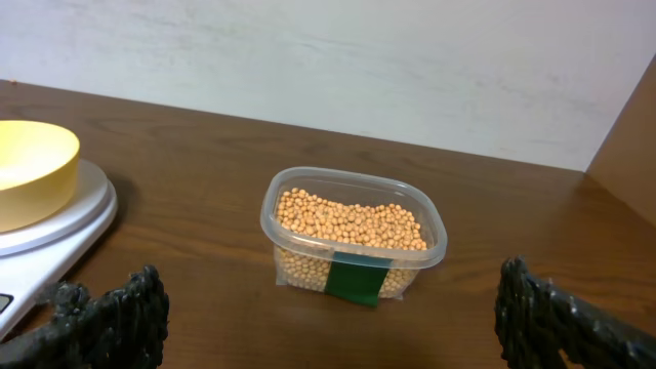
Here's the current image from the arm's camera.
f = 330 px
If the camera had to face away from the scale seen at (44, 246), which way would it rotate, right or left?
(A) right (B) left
A
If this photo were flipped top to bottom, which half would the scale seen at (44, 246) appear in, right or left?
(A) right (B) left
B
